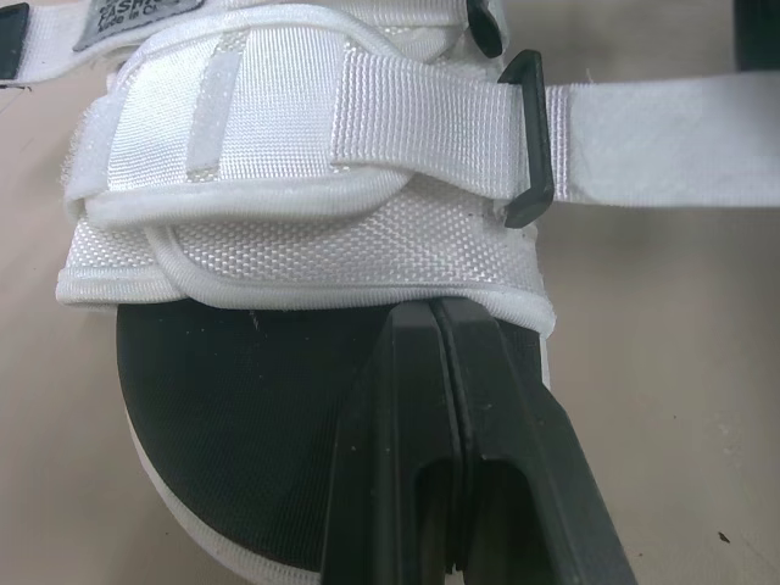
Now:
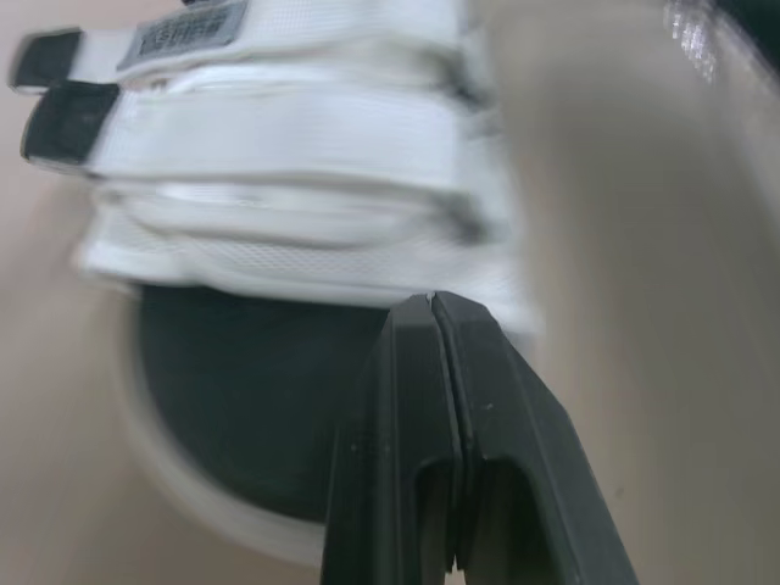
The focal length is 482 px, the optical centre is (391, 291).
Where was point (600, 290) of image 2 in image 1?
[685, 243]
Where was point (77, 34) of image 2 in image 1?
moved
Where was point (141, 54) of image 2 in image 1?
moved
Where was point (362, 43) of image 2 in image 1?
out of view
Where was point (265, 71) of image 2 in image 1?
out of view
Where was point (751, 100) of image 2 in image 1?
out of view
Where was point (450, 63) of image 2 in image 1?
moved
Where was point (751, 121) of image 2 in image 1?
out of view
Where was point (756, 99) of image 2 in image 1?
out of view
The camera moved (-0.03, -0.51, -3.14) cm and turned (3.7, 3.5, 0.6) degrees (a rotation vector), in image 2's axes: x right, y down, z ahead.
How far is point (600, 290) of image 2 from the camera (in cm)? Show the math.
Match in image 1: (685, 243)
Lens distortion: small
Corrected for the turn = (685, 243) rotated by (-3.7, -3.5, -0.6) degrees = (644, 273)
Disparity in x = 644 - 600 = 44 px
Pixels from centre = 644 - 391 = 253 px
Depth = (focal length * move right - pixels from centre * move ahead) / disparity = (482 * (-0.03) - 253 * (-3.14)) / 44 = (-14.46 - (-794.42)) / 44 = 779.96 / 44 = 17.7 cm
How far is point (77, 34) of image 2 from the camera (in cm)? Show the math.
Match in image 1: it moved, so can't triangulate
Depth by eye ~ 14.6 cm
